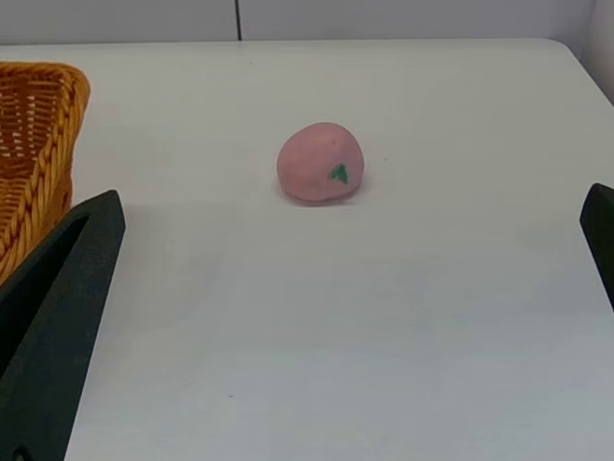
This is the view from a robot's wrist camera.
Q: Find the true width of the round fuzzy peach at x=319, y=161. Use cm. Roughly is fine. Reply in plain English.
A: Measured across, the round fuzzy peach at x=319, y=161 comes to 6 centimeters.
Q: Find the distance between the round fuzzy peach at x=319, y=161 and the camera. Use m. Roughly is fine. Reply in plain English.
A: From where the picture was taken, the round fuzzy peach at x=319, y=161 is about 0.41 meters away.
